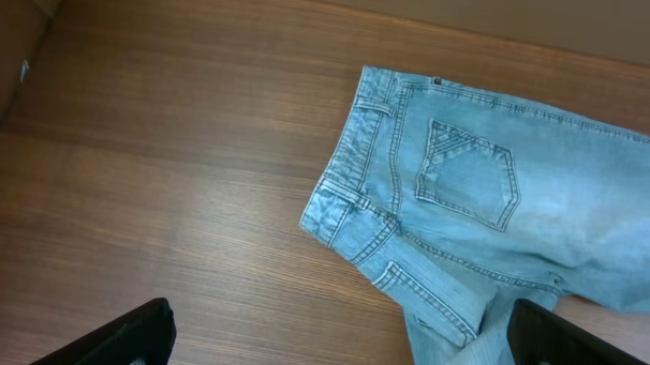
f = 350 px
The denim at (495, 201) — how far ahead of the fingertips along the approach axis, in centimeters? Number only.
30.0
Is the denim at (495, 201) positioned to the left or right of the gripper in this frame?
right
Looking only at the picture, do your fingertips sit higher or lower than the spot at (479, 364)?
higher
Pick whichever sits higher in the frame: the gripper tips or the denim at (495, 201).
the denim at (495, 201)
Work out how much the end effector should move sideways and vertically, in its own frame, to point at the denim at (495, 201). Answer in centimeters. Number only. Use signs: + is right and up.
[18.1, -12.0]
